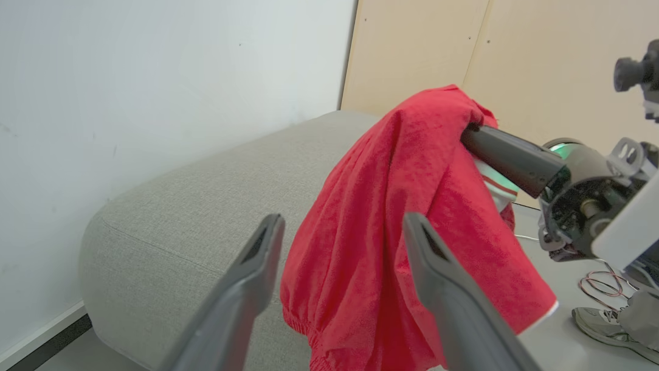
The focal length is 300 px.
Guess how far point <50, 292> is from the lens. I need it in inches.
21 in.
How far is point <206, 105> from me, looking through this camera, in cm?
76 cm.
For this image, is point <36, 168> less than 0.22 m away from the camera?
Nope.
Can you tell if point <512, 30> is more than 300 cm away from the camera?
Nope.
